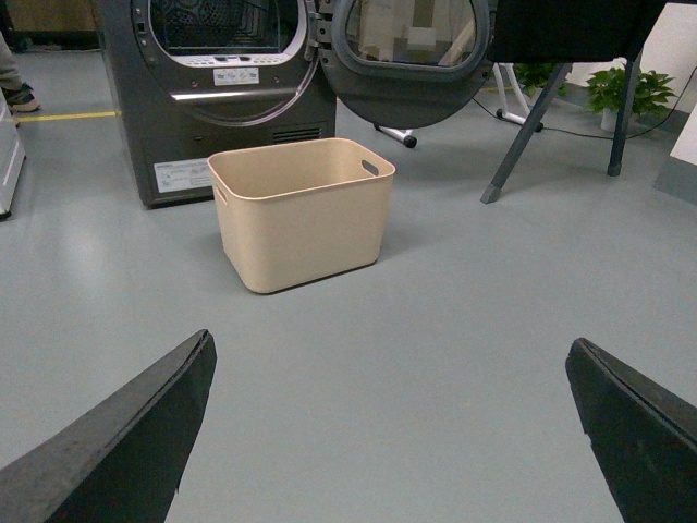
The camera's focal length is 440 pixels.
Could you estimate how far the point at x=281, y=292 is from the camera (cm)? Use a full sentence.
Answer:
In this image, the depth of the point at x=281, y=292 is roughly 97.3 cm.
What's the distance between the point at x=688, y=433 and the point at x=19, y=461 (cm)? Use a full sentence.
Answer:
The actual distance between the point at x=688, y=433 and the point at x=19, y=461 is close to 10.2 cm.
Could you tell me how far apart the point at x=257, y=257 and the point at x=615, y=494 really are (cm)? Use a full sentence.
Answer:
The point at x=257, y=257 and the point at x=615, y=494 sit about 85.5 cm from each other.
